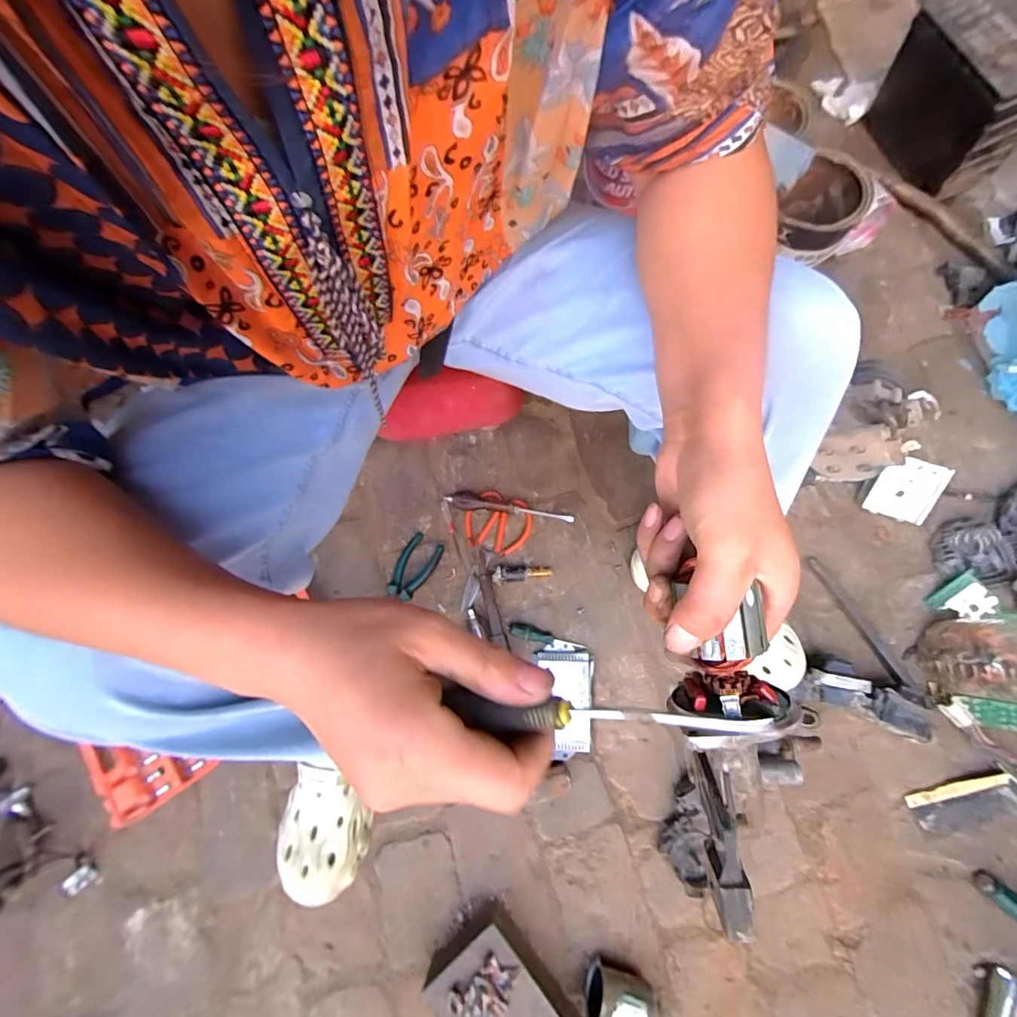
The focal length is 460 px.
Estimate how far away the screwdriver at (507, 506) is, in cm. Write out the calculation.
Edge pixels: (443, 498), (571, 514)
Physical size across the line of sight: about 21.2 cm
Size in pixels = sqrt((571 - 443)^2 + (514 - 498)^2) = 129 px
Depth = focal length * physical size / size in pixels = 460 * 21.2 / 129 = 75.6 cm
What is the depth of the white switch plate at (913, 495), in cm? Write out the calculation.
Edge pixels: (860, 506), (954, 470)
Physical size across the line of sight: about 15.4 cm
Size in pixels = sqrt((954 - 860)^2 + (506 - 470)^2) = 101 px
Depth = focal length * physical size / size in pixels = 460 * 15.4 / 101 = 70.1 cm
